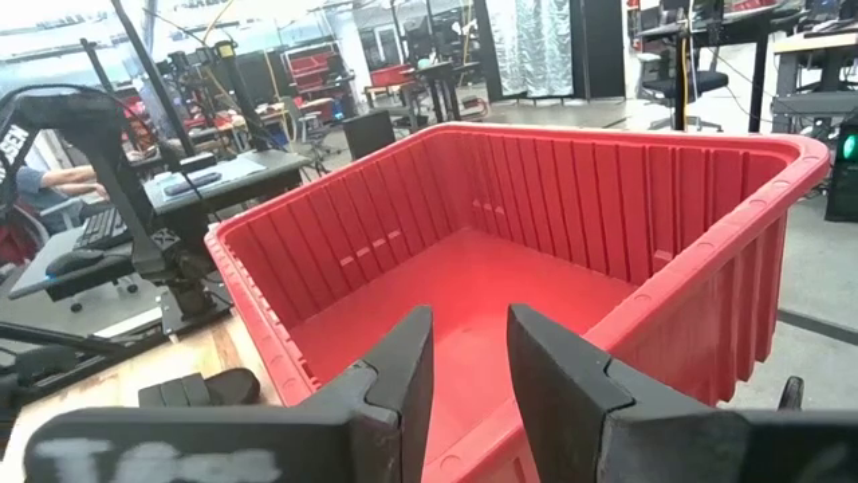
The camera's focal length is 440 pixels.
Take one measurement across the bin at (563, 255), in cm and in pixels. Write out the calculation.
Physical size ≈ 47.3 cm
Edges: (236, 303), (776, 303)
Size in pixels = 776 - 236 = 540 px
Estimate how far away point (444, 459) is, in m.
0.194
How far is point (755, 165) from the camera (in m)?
0.378
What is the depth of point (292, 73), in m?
5.106
